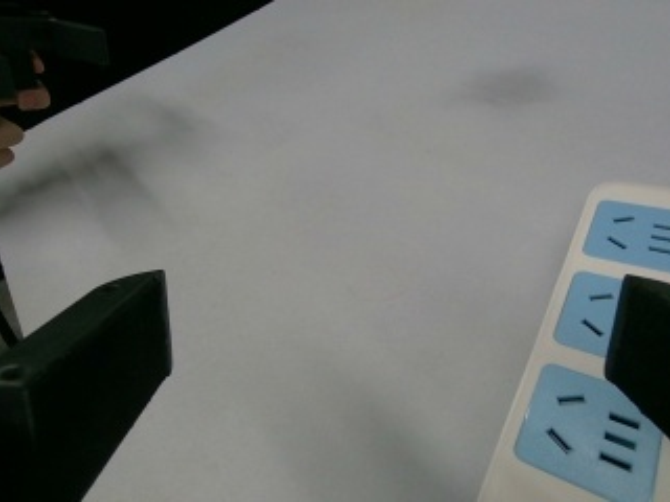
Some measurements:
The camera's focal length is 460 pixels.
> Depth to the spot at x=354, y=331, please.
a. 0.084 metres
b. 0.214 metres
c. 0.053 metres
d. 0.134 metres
b.
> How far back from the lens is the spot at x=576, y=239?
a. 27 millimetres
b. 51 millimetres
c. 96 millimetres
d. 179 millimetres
d.
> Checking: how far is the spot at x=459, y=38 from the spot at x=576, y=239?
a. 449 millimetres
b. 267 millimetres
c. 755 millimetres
b.
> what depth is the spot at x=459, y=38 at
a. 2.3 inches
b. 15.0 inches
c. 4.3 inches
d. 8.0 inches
b.
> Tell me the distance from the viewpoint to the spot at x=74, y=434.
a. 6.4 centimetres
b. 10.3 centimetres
a.
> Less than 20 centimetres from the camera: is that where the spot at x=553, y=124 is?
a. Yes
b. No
b.
